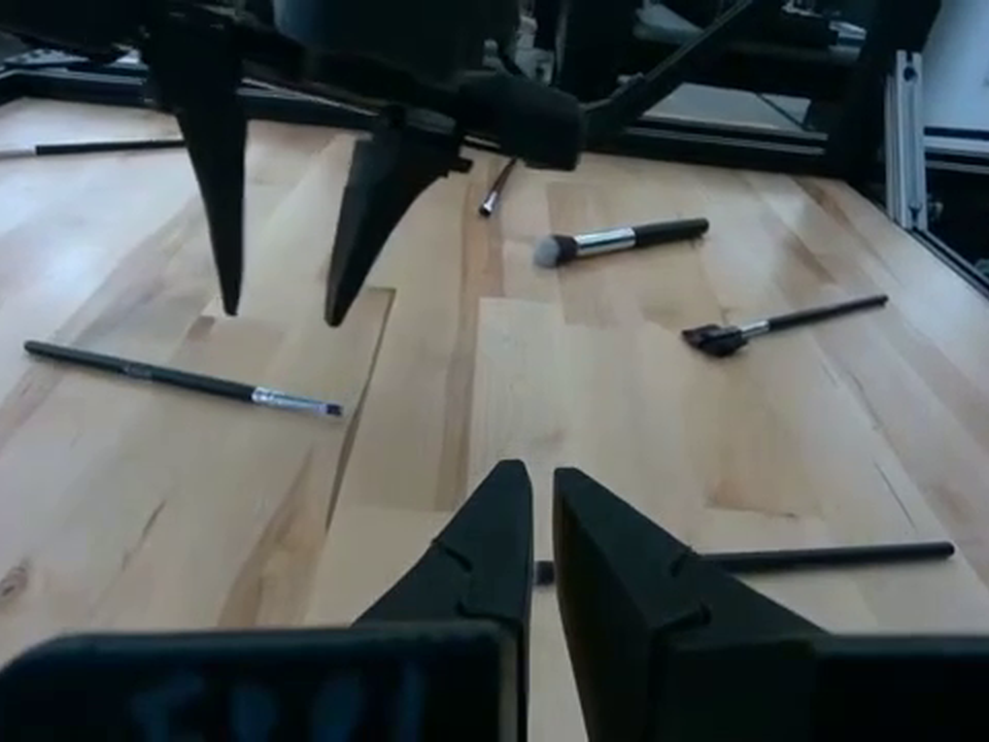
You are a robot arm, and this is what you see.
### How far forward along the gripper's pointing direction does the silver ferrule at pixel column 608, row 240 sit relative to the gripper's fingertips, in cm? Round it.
Around 32 cm to go.

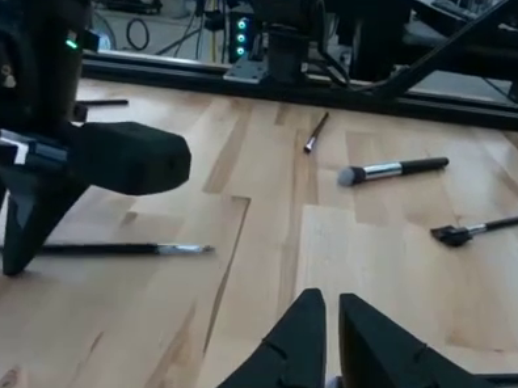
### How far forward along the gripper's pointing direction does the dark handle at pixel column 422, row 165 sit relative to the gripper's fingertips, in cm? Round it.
Around 34 cm to go.

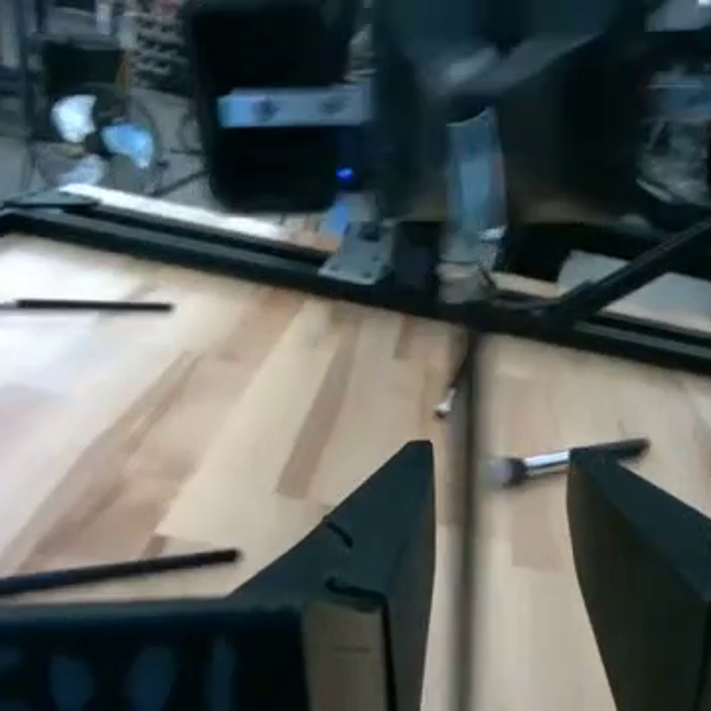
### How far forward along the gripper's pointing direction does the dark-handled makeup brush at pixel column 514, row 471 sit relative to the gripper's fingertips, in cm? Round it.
Around 25 cm to go.

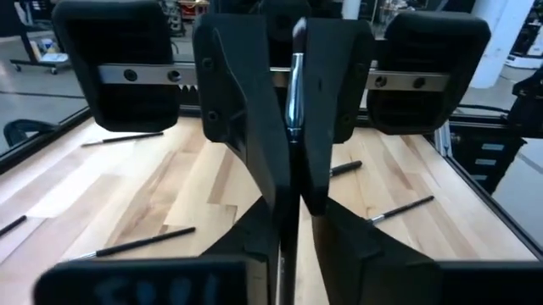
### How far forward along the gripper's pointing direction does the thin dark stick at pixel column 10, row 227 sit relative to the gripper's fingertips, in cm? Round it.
Around 18 cm to go.

